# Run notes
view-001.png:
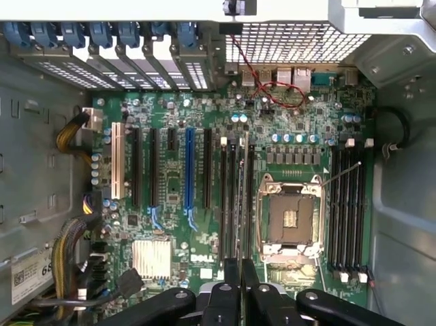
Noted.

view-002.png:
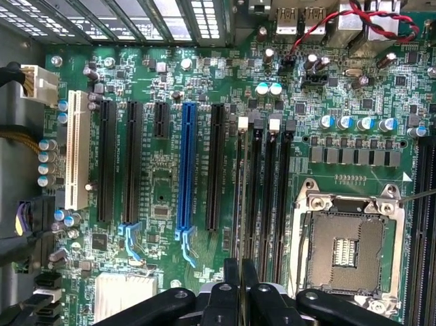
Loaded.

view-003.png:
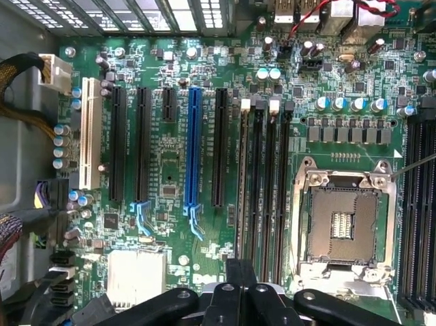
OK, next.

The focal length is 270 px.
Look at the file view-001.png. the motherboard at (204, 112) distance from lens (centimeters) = 30.8
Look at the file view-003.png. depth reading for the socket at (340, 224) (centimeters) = 20.4
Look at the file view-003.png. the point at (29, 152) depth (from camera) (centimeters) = 20.1
